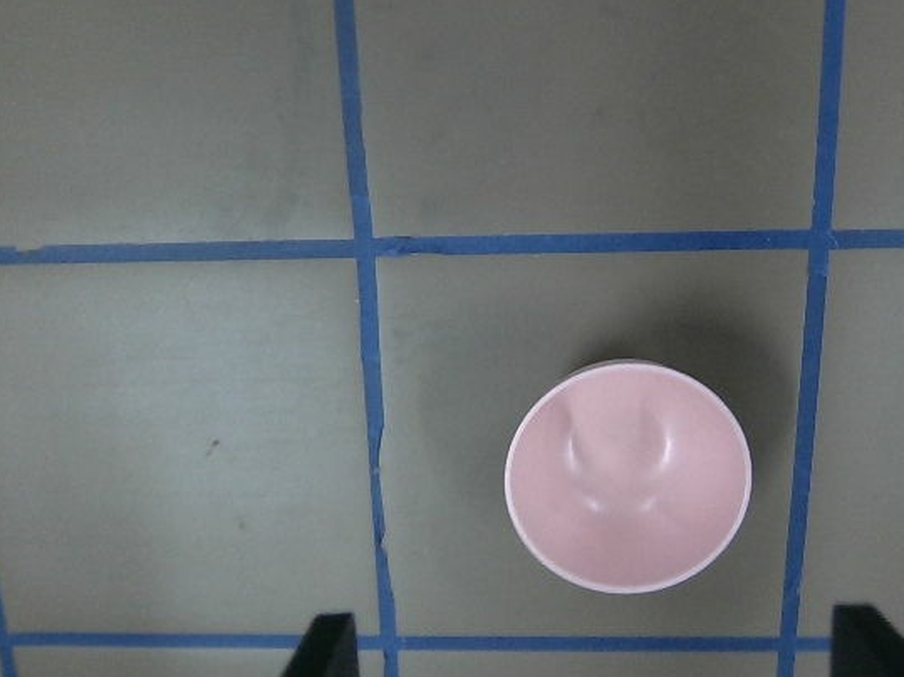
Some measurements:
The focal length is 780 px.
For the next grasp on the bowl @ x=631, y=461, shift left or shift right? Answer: right
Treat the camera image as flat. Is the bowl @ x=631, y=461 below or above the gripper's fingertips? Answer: above
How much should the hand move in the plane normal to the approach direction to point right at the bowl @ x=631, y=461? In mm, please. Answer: 40 to the right, then 33 down
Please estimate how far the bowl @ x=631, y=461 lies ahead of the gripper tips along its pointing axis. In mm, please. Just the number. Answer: 264
